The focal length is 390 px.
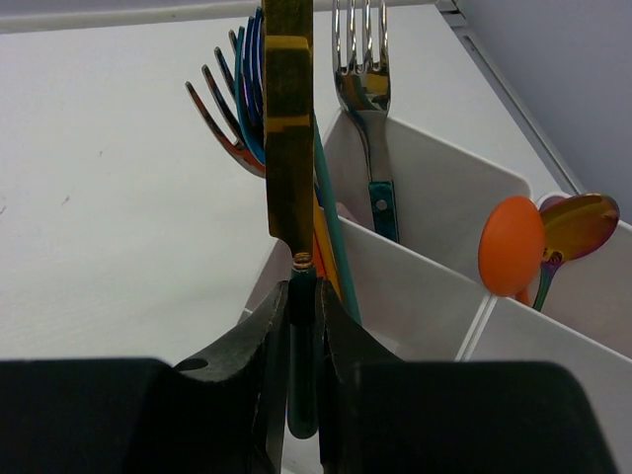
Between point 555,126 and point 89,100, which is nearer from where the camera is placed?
point 89,100

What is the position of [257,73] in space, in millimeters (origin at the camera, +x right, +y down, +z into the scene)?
(-20, -54, 125)

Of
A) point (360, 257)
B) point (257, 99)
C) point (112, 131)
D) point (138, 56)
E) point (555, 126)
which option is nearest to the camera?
point (257, 99)

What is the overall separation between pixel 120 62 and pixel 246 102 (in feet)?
0.929

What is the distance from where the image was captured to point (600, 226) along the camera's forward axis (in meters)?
0.164

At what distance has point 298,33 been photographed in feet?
0.366

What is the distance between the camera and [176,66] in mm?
350

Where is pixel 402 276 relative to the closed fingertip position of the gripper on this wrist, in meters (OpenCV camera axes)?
(0.044, -0.003, 0.030)

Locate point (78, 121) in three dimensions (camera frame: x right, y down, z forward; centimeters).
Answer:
(-19.0, -9.4, 30.7)

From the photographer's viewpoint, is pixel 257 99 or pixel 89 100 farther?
pixel 89 100

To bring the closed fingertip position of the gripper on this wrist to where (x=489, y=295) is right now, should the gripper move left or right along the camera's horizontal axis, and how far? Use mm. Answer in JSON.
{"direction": "right", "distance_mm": 78}

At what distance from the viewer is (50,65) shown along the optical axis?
0.328 meters

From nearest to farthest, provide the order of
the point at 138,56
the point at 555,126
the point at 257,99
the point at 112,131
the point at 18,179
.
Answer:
the point at 257,99 < the point at 18,179 < the point at 112,131 < the point at 138,56 < the point at 555,126

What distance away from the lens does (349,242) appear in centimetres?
17.9

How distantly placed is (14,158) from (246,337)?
0.965ft

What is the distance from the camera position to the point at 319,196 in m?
0.164

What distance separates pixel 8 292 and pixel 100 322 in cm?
6.1

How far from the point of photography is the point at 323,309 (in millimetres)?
111

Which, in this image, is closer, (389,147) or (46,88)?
(389,147)

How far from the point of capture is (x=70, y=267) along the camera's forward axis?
0.255 meters

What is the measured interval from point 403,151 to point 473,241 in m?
0.061

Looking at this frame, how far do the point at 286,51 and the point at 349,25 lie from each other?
0.200 ft

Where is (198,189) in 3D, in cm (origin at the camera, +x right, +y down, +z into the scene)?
(-9.1, -3.9, 29.7)

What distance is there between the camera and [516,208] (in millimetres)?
154

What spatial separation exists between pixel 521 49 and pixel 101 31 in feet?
1.440

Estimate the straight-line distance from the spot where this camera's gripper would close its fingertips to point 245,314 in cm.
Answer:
3.9

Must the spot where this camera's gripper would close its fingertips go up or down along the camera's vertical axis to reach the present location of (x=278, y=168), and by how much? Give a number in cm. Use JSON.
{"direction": "up", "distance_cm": 4.1}
